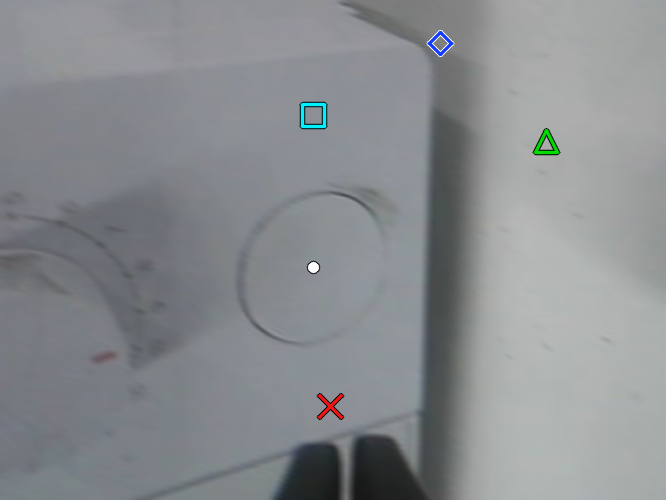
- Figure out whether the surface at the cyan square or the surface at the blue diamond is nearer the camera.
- The surface at the cyan square.
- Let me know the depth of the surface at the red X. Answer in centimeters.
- 19.9 centimetres.
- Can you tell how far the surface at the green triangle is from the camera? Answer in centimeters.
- 17.8 centimetres.
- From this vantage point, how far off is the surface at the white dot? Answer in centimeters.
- 18.2 centimetres.
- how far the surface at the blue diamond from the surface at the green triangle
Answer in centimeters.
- 4.5 centimetres.
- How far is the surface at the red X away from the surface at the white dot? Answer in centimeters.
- 3.7 centimetres.
